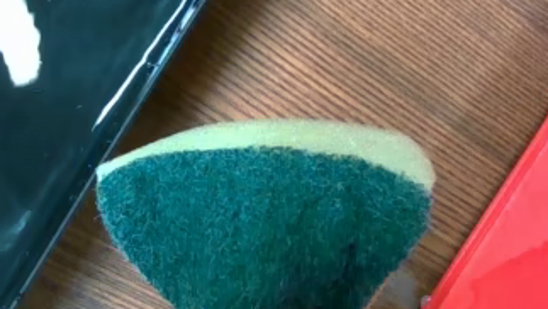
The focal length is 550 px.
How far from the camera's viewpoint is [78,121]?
187 mm

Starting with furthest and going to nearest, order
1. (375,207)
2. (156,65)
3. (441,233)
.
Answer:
(441,233), (156,65), (375,207)

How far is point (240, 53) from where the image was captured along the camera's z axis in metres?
0.198

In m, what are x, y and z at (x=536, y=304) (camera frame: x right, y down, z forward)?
(0.105, 0.060, 0.219)

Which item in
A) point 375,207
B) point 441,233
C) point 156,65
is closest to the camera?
point 375,207

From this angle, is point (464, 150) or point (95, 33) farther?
point (464, 150)

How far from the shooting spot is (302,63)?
202 mm

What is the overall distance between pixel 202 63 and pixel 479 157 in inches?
4.39

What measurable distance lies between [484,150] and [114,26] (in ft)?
0.475

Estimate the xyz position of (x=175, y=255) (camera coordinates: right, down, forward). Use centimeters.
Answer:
(-1.5, 1.5, 8.2)

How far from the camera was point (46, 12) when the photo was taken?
184 mm

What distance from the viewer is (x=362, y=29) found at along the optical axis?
20.6cm

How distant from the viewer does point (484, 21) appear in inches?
8.41

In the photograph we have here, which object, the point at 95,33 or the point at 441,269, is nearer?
the point at 95,33

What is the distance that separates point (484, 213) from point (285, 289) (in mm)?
149

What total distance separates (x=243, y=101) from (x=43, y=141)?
0.231ft

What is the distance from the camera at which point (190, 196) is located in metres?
0.081

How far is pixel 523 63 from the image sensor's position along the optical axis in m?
0.217

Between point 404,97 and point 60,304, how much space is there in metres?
0.146

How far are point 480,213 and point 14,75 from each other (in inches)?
7.01

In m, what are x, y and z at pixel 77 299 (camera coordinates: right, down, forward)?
(-0.070, 0.052, 0.192)

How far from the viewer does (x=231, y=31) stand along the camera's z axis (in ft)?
0.648

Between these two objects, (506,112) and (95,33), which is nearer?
(95,33)
